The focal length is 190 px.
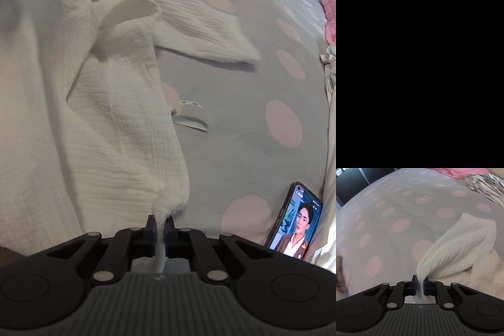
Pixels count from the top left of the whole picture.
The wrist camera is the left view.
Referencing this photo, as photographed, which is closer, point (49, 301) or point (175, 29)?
point (49, 301)

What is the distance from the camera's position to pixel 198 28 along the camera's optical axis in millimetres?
239

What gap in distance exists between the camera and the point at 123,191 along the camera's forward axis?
17.4 centimetres

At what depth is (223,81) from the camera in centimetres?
23.0

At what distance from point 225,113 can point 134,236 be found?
18.4 cm

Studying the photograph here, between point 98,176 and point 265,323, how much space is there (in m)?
0.172

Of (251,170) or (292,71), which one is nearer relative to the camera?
(251,170)

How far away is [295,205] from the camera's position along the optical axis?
211mm

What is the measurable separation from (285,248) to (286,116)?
0.186 metres

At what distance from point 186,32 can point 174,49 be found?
0.048m

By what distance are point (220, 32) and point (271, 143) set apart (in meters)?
0.190

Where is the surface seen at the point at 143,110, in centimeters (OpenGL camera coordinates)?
(-2.3, 5.6, -18.3)

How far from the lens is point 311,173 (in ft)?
0.771

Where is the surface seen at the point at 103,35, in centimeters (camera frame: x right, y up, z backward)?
(-8.1, 17.3, -19.8)

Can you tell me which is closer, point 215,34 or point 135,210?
point 135,210

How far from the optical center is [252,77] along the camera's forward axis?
24.4 cm

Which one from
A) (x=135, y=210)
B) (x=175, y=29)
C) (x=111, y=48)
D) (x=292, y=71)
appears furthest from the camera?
(x=292, y=71)

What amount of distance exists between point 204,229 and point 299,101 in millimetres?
263

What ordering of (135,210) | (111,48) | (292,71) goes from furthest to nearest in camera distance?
1. (292,71)
2. (111,48)
3. (135,210)

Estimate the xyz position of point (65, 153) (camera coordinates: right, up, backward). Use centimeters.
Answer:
(-10.1, 1.5, -17.3)

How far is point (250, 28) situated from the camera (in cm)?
27.2

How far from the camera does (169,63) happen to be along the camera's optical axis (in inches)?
8.61

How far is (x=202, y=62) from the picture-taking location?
0.749 feet
